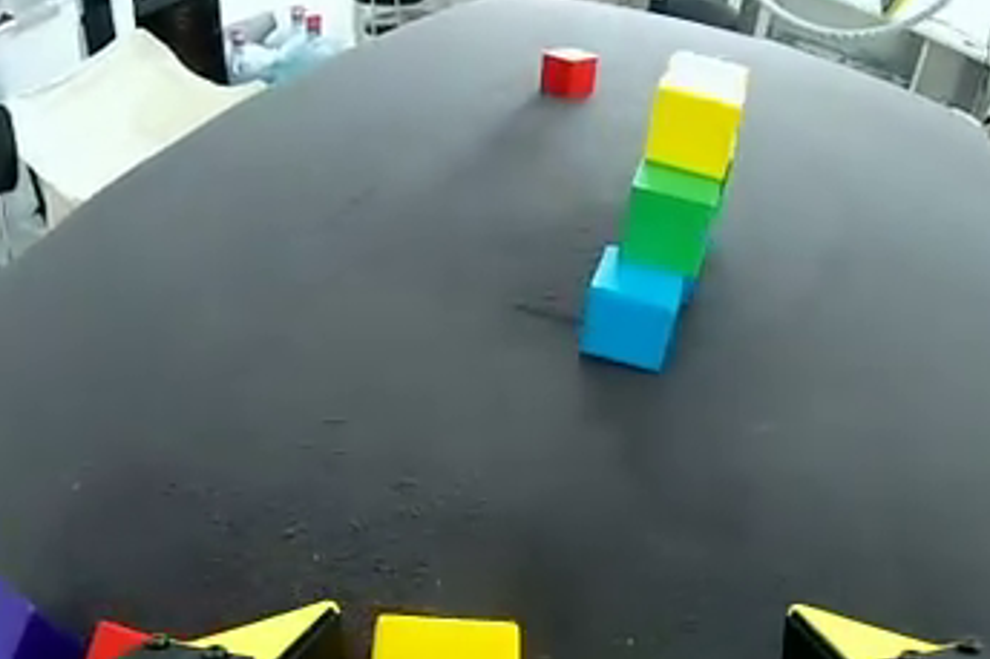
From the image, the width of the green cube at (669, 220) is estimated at 3 centimetres.
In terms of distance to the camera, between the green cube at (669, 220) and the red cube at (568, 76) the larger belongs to the red cube.
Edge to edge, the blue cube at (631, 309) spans 3 centimetres.
